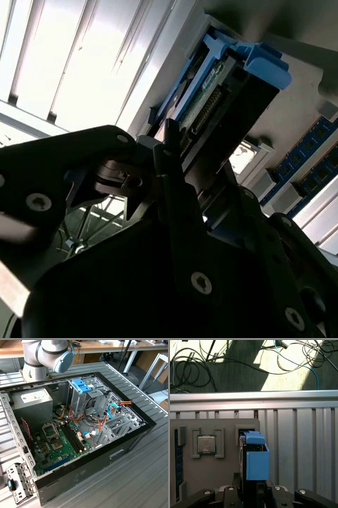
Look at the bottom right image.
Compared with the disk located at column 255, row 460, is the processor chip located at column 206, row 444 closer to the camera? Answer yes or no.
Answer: no
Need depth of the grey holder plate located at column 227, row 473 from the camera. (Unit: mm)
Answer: 272
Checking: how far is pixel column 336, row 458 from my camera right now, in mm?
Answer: 299
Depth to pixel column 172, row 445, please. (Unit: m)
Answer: 0.263
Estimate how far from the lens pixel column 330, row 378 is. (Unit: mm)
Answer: 1170
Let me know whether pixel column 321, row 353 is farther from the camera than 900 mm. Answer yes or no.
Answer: yes
